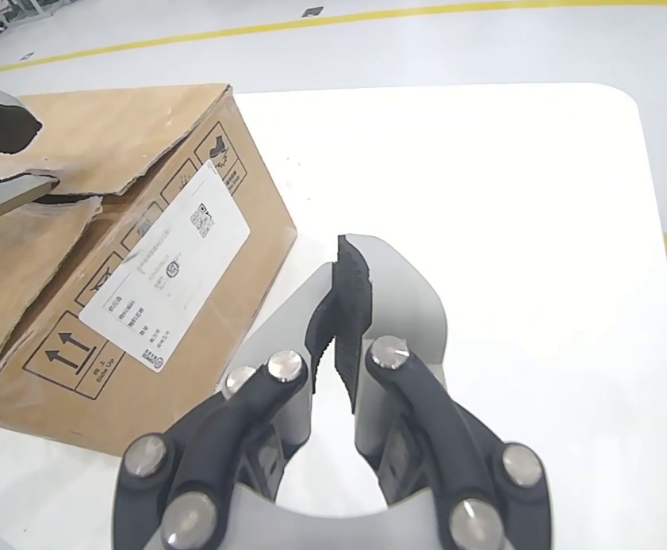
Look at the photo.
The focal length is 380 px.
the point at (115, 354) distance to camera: 22.3 cm
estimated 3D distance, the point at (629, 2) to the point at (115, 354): 232.1 cm
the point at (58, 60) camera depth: 271.1 cm
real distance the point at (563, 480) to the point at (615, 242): 19.4 cm
